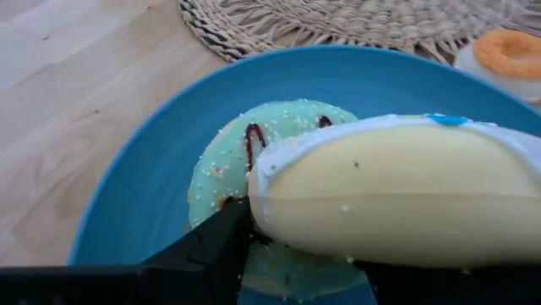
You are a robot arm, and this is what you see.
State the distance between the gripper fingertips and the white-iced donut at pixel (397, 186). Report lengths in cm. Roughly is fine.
That's about 6 cm.
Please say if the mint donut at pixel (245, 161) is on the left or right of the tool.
Pretty sure it's left.
